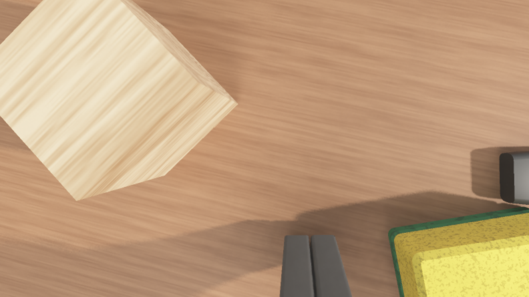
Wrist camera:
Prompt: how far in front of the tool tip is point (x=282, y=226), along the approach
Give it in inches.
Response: Depth-wise, along the approach, point (x=282, y=226) lies in front of the fingers by 0.4 inches.

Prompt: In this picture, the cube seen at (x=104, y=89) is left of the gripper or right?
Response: The lateral correction needed for the cube seen at (x=104, y=89) is to the left.

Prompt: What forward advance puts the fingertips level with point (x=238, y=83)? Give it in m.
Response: The fingertips would draw even with point (x=238, y=83) after a forward move of 0.044 meters.

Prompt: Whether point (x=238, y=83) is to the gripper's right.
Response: no

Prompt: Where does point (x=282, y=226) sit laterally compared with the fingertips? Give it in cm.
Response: I need to move sideways to line up with point (x=282, y=226), and the move is 1.1 centimeters to the left.

